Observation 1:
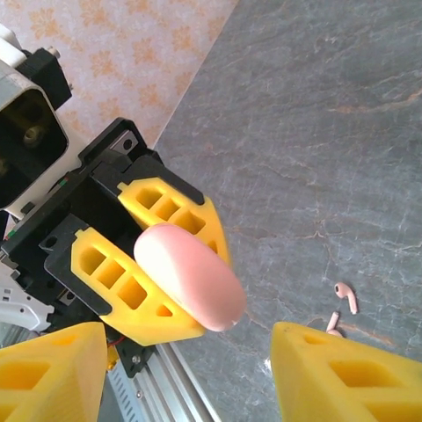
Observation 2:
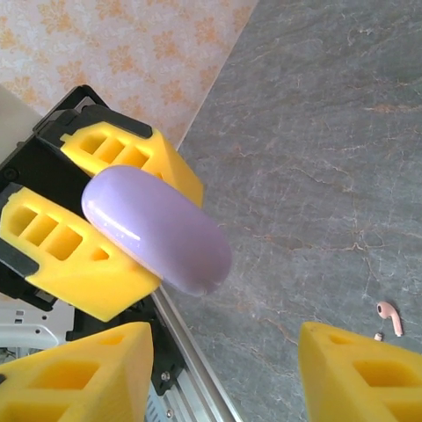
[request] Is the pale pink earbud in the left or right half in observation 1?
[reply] right
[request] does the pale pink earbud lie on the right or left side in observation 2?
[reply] right
